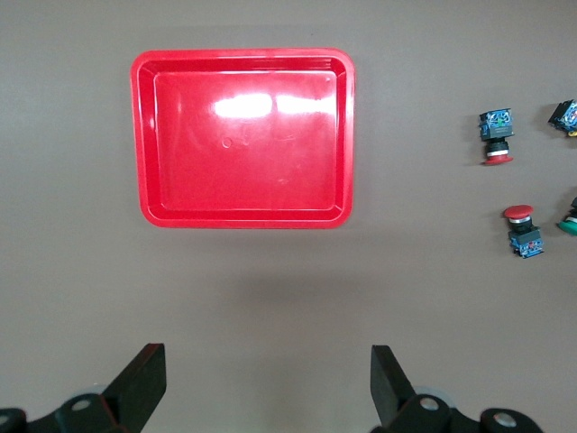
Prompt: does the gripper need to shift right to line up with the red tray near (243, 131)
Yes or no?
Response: no

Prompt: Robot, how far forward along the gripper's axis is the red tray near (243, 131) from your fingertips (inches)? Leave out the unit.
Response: 15.8

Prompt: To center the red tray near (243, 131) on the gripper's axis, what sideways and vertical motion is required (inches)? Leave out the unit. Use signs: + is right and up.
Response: (-2.6, 6.6)

